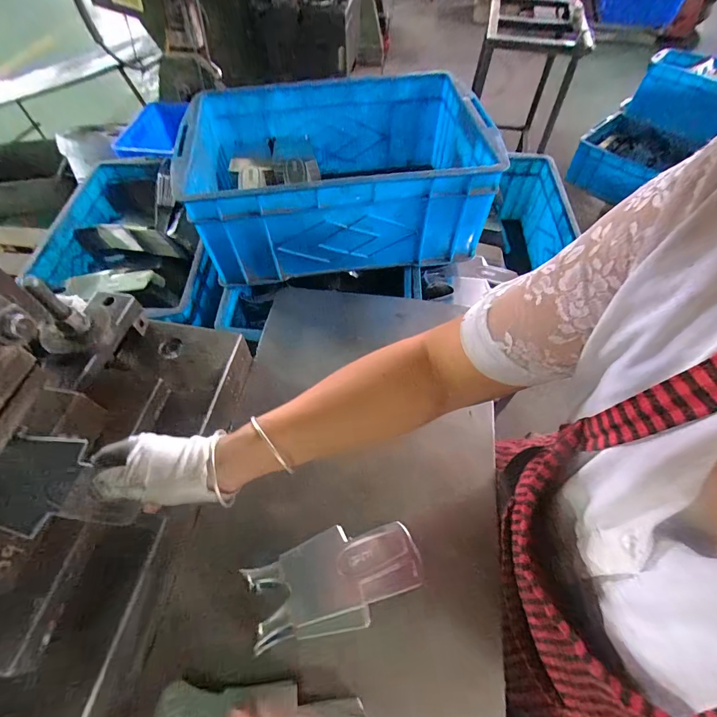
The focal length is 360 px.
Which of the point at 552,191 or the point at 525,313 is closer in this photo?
the point at 525,313

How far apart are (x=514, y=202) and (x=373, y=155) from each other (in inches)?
14.43

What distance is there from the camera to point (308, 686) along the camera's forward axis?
0.351 m

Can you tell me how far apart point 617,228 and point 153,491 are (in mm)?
351

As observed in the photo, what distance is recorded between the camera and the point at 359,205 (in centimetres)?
50.7

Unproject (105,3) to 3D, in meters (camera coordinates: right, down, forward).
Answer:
(-0.781, -1.099, 1.122)

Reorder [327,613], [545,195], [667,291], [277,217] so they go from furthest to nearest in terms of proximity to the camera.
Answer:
[545,195]
[277,217]
[327,613]
[667,291]

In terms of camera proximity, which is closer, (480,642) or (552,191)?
(480,642)

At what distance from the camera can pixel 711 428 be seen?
0.167 m

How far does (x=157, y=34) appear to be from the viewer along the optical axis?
1204mm

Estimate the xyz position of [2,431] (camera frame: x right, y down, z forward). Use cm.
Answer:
(-27.0, 5.6, 27.5)

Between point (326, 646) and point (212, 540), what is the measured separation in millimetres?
163

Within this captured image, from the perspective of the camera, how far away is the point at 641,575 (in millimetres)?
199

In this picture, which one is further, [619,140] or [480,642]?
[619,140]

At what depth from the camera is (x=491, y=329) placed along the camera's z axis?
0.272 meters

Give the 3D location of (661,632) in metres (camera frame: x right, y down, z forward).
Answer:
(0.154, 0.139, 0.185)

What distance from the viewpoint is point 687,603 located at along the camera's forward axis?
171 millimetres

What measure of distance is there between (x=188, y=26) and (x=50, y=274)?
3.141ft

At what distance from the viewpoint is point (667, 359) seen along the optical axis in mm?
187

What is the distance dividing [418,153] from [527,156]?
0.256 m

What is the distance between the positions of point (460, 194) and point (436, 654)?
55.4 centimetres

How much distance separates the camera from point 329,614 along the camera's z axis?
35.3cm

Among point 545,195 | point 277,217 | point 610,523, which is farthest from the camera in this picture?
point 545,195
